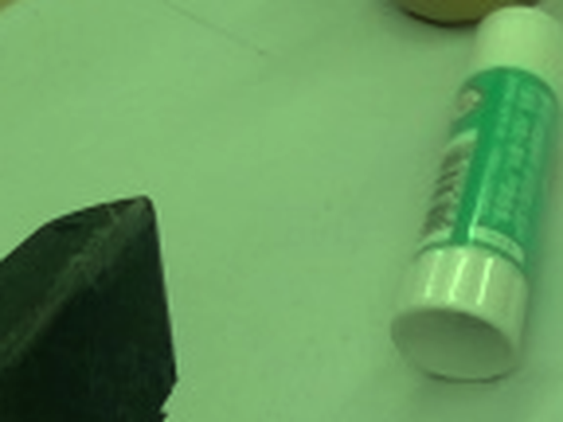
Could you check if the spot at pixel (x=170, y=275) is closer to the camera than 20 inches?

yes

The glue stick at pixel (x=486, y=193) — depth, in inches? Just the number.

6.7

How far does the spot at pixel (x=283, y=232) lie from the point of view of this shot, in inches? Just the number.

8.8

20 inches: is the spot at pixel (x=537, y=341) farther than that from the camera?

no

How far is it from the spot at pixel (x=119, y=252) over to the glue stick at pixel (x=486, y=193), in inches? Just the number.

3.7

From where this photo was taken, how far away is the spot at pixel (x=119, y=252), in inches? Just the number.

3.8

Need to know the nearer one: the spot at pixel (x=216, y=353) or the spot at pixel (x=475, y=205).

spot at pixel (x=475, y=205)

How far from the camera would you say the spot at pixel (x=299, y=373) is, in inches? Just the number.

7.4

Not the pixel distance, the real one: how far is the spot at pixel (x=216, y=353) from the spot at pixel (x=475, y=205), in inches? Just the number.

2.8

